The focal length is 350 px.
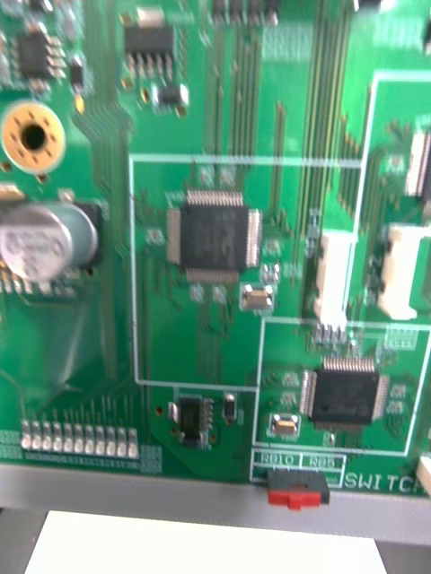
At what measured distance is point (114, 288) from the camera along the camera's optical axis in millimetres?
56

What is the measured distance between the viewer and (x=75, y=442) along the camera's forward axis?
0.211ft

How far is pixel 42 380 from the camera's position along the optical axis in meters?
0.062

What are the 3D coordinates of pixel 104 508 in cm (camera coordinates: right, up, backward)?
(-2.1, -4.4, -6.9)

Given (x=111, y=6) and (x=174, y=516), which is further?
(x=174, y=516)

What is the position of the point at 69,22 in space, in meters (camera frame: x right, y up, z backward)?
(-0.019, 0.036, -0.047)

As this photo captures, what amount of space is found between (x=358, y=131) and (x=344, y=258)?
1.7cm

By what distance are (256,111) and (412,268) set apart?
31 millimetres

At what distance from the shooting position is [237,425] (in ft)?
0.200

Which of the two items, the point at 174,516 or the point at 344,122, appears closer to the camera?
the point at 344,122

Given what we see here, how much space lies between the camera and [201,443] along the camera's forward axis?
0.205 ft

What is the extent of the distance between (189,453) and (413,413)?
0.039 m

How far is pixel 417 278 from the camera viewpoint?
5.2cm

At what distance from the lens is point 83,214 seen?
0.168 feet

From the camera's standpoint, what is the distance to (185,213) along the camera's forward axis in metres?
0.052

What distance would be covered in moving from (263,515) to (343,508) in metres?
0.015

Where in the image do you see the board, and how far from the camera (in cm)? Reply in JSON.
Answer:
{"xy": [215, 134], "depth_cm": 4.9}
